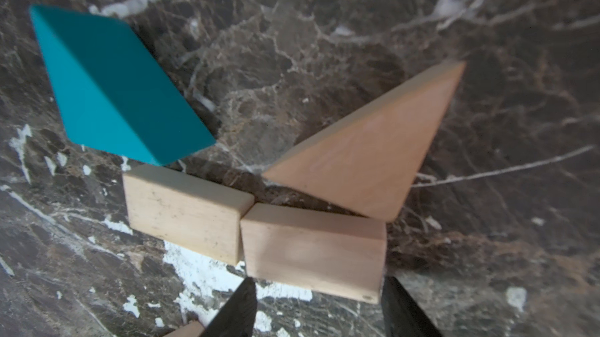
The in-plane displacement between the gripper axis and the tan triangle amounts to 0.9 cm right and 6.0 cm up.
The distance separating the teal block near (127, 114) from the fingertips is 9.4 cm.
Expressed in the hand's own frame, the displacement to the tan block near (185, 210) is 6.0 cm left, 2.5 cm up and 1.8 cm forward.
The z-distance from the camera to the tan triangle is 6.0 cm.
